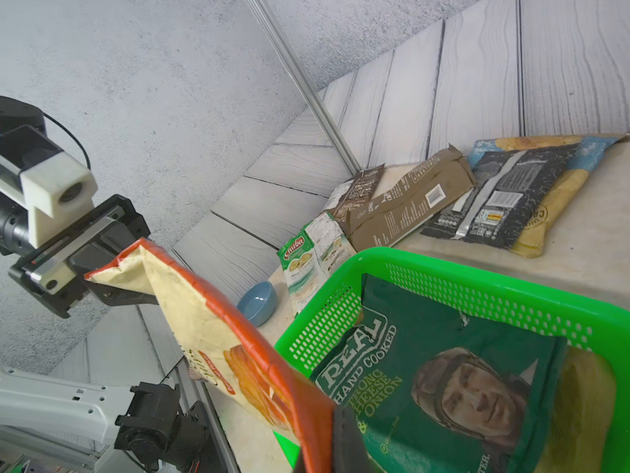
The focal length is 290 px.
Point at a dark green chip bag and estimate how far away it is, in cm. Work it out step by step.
Location: (445, 379)
Edges: (321, 363), (546, 436)
Size in pixels = sqrt((546 - 321)**2 + (436 - 363)**2) = 237 px
Physical size ~ 24.9 cm
Distance from the camera = focal length * physical size / size in pixels = 290 * 24.9 / 237 = 30.5 cm
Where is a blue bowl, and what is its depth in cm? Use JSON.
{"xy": [256, 305], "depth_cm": 67.2}
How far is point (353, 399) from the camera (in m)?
0.340
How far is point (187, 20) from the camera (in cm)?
66.5
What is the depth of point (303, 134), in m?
0.856
